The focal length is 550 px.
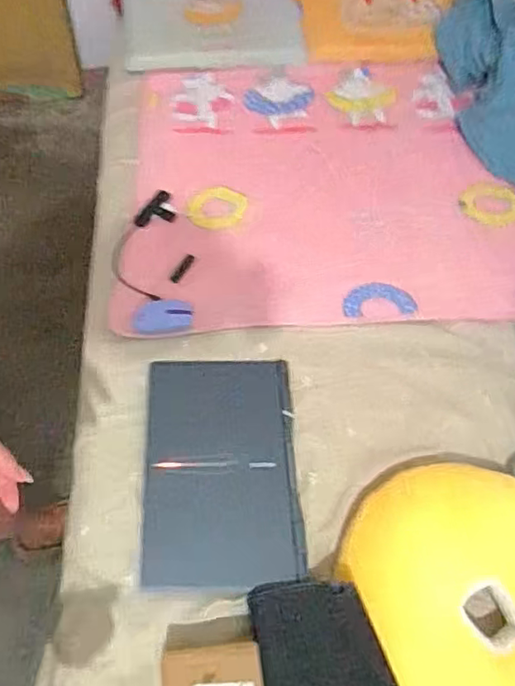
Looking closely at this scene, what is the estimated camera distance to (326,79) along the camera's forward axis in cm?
130.4

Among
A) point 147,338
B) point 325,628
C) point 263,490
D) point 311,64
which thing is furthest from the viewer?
point 311,64

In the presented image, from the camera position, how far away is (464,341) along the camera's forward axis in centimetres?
107.4

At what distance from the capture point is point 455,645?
0.845 meters

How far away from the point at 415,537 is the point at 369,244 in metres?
0.552

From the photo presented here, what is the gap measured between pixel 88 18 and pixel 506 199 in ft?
3.949

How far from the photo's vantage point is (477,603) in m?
0.892

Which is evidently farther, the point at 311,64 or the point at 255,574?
the point at 311,64

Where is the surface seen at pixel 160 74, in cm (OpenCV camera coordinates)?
(-25.3, -70.4, 132.6)

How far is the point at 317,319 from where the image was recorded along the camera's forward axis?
1.071m

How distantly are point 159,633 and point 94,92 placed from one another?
1564 mm

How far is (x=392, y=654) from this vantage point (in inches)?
33.07

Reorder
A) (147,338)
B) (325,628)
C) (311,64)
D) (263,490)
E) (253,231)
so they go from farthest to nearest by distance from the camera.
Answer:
(311,64) → (253,231) → (147,338) → (263,490) → (325,628)

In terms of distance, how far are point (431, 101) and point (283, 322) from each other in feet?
2.269

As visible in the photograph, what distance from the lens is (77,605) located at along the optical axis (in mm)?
856

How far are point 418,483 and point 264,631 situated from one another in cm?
31.0

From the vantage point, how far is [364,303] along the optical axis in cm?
109.0

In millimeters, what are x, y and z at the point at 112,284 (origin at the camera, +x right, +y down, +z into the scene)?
(-284, -118, 1029)

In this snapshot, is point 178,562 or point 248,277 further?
point 248,277

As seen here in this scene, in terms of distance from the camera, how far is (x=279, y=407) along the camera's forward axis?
98.9 centimetres

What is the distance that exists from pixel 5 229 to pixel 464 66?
1.422 meters

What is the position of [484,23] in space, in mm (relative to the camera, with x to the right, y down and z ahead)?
(524, -756, 1276)
